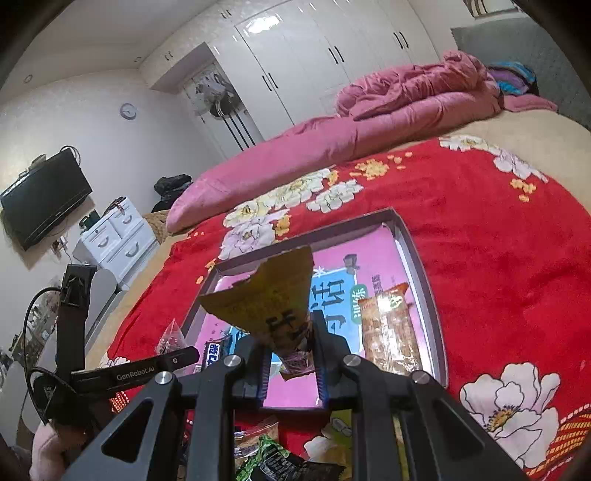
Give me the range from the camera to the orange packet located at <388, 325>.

around 15.9 cm

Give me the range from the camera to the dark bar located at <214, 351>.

around 23.8 cm

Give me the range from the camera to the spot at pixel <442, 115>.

around 47.3 cm

